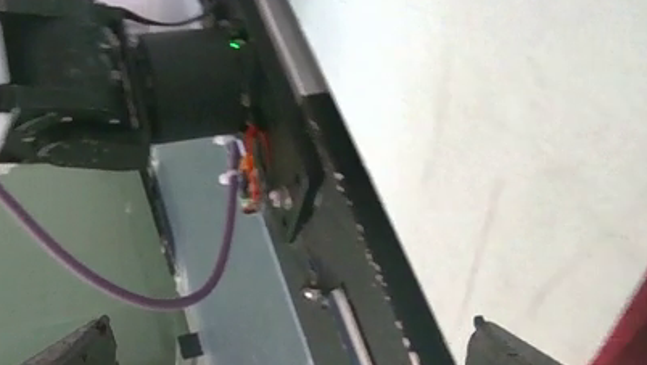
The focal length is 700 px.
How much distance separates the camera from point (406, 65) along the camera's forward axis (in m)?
0.259

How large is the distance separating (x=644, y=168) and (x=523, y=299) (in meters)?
0.064

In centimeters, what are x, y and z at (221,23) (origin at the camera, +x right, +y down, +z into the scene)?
(-6.0, -9.2, 41.3)

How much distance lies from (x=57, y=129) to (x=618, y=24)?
0.268 metres

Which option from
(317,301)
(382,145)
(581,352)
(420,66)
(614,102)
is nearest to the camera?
(614,102)

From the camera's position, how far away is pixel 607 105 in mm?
172

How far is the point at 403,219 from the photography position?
280mm

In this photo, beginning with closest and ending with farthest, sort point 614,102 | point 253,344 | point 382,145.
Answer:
point 614,102, point 382,145, point 253,344

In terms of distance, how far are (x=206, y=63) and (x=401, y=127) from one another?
0.505ft

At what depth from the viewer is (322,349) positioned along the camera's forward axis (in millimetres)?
381

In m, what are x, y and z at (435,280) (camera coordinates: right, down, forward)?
(0.042, 0.038, 0.263)

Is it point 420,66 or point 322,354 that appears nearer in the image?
point 420,66

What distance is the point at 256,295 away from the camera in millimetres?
510

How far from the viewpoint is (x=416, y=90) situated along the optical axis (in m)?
0.256

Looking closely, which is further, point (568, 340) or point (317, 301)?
point (317, 301)

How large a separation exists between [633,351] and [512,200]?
5.9cm

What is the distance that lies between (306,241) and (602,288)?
220 mm

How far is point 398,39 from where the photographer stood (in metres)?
0.263

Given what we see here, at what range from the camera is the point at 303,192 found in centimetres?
35.7

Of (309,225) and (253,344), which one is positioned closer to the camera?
(309,225)

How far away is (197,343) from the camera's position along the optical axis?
31.40 inches

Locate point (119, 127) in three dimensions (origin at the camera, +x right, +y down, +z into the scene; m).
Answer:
(-0.106, -0.028, 0.361)

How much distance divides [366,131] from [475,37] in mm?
90
